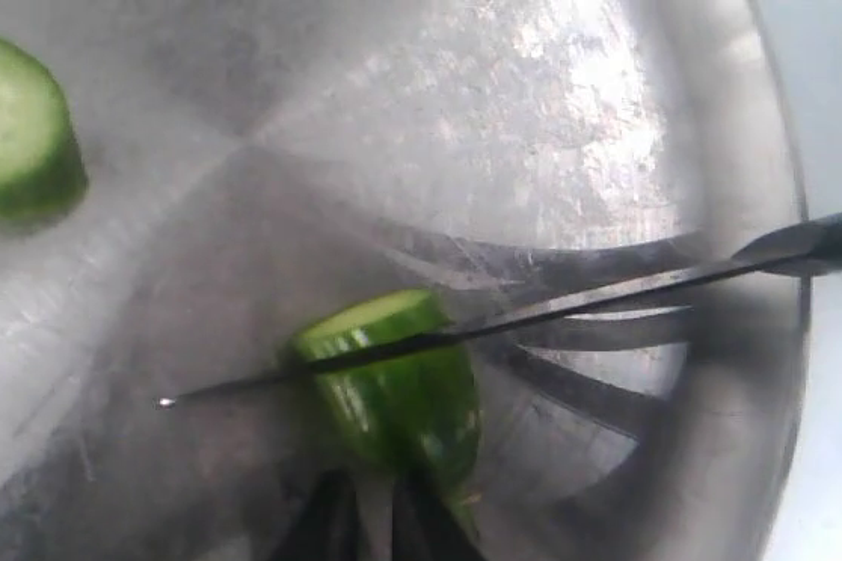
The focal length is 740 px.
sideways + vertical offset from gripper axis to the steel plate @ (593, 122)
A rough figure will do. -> right: 2 inches, up: 2 inches
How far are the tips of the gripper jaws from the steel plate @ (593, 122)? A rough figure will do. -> 4 inches
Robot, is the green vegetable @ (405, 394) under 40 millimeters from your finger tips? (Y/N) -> Y
